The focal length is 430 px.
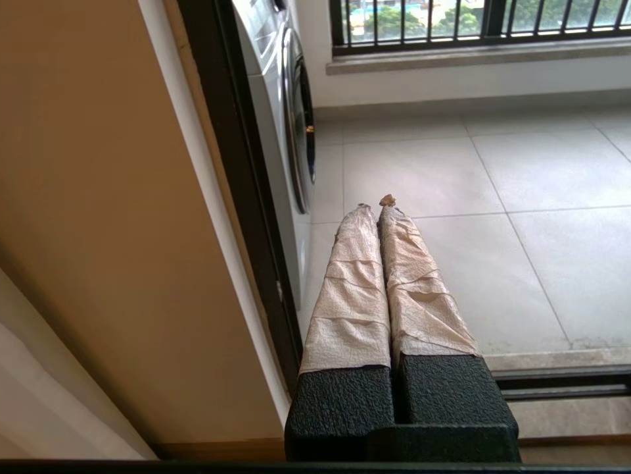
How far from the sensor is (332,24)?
235.4 centimetres

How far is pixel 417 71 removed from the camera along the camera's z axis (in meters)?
2.27

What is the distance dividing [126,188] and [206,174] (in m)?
0.09

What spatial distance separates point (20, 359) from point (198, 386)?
0.30 m

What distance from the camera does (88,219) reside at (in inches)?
22.31

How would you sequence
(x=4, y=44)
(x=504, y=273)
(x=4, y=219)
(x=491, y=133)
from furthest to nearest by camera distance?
1. (x=491, y=133)
2. (x=504, y=273)
3. (x=4, y=219)
4. (x=4, y=44)

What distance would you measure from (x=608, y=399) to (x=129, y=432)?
1.06m

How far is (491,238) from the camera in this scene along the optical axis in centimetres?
151.1

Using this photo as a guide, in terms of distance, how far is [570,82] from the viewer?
224.1 cm

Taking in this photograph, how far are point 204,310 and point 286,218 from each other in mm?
374

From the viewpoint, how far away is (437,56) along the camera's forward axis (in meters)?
2.24

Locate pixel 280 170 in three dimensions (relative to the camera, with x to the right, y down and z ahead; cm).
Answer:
(-7.5, -14.4, 93.8)

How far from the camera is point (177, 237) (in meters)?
0.57

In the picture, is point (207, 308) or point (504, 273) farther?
point (504, 273)

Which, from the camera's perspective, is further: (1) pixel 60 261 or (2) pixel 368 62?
(2) pixel 368 62

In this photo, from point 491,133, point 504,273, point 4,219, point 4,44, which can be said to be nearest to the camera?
point 4,44

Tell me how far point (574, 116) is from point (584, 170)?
51.3 centimetres

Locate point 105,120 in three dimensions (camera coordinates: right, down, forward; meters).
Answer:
(-0.222, -0.123, 0.466)

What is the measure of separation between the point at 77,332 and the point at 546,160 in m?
1.92

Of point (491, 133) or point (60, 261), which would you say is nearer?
point (60, 261)

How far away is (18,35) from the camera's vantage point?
415 millimetres

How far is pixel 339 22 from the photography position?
2352 mm

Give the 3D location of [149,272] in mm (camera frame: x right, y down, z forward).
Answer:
(-237, 52, 624)
